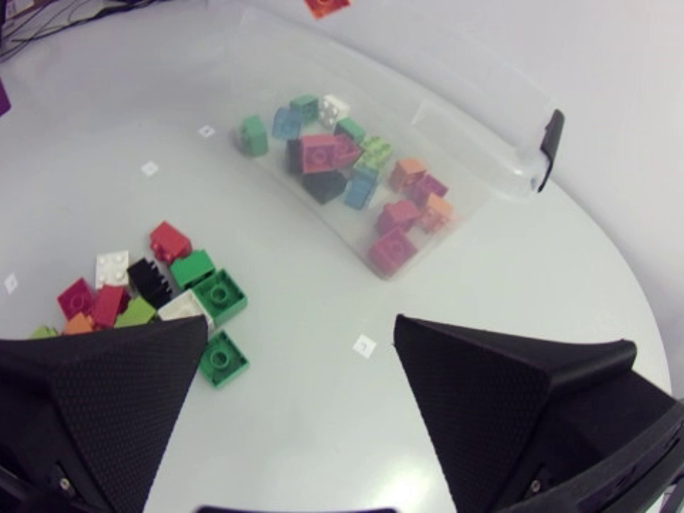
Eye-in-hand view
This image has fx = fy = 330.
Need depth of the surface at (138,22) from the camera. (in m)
0.482 m
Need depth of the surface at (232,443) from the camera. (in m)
0.199 m
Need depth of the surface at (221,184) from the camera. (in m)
0.307 m
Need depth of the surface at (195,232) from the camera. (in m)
0.274 m
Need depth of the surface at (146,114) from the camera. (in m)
0.334 m
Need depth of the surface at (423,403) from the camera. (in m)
0.087 m
